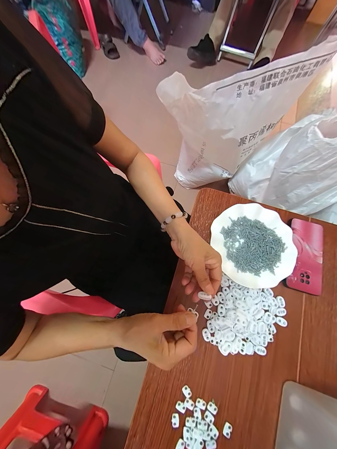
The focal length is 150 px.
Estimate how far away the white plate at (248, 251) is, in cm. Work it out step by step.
Edge pixels: (211, 246), (295, 246)
Physical size parallel to the image plane ≈ 19.4 cm
Apparent size = 295 - 211 = 84 px
Depth = focal length · physical size / apparent size = 150 · 19.4 / 84 = 34.6 cm
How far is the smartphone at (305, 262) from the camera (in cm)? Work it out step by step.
Edge pixels: (307, 221), (302, 292)
Physical size parallel to the image plane ≈ 16.4 cm
Apparent size = √((307 - 302)² + (292 - 221)²) = 71 px
Depth = focal length · physical size / apparent size = 150 · 16.4 / 71 = 34.6 cm
